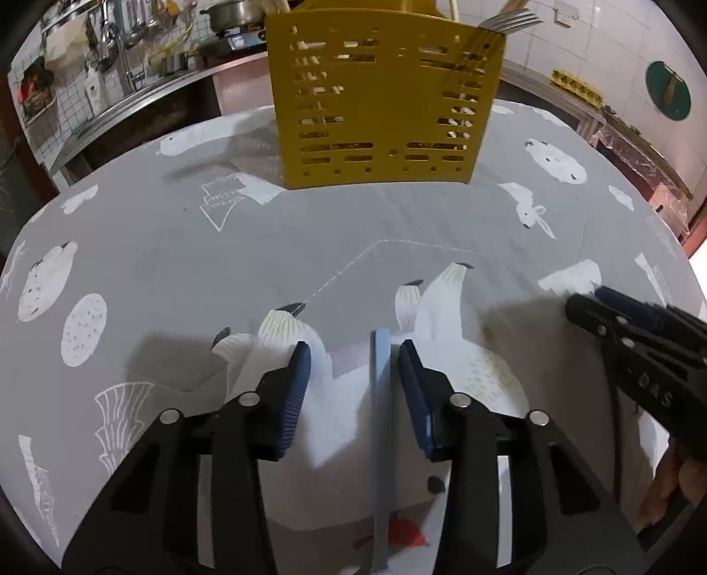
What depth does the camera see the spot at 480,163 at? 22.0 centimeters
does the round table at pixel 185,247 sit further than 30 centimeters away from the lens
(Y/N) N
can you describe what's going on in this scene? a black two-fingered gripper is reaching over a grey table covered in cartoon-like prints, with a thin pale blue strip between its fingers. a mustard yellow slotted basket holding some utensils stands at the far side. behind it there's a kitchen with white tiled walls, counters and hanging utensils.
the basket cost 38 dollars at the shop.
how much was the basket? 38 dollars
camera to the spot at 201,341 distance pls 12.5 centimeters
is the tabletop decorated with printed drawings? yes, it has white and other coloured drawings printed on it.
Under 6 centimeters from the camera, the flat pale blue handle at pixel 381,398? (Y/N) N
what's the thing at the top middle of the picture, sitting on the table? a mustard yellow slotted basket
